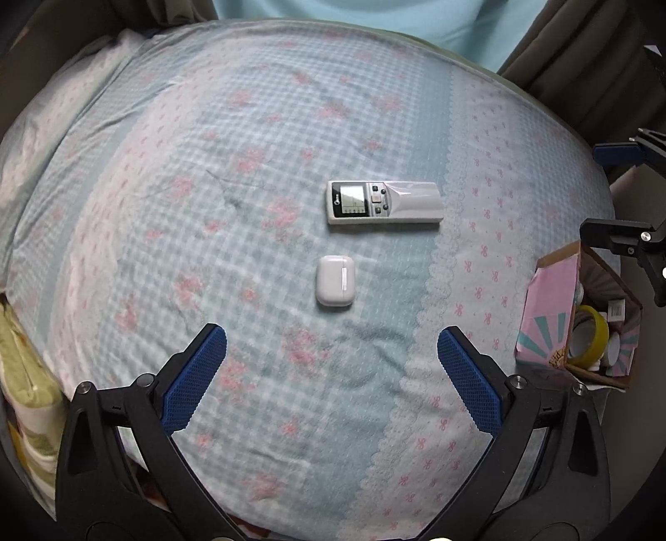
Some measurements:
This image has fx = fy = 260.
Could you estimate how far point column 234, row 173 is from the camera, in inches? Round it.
14 in
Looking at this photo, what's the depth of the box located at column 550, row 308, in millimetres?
256 mm
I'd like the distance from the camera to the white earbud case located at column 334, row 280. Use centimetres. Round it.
30 cm
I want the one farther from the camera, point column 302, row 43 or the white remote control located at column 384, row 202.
Point column 302, row 43
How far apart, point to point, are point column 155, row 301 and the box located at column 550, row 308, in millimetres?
547 mm
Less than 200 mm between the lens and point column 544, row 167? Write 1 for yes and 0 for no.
0
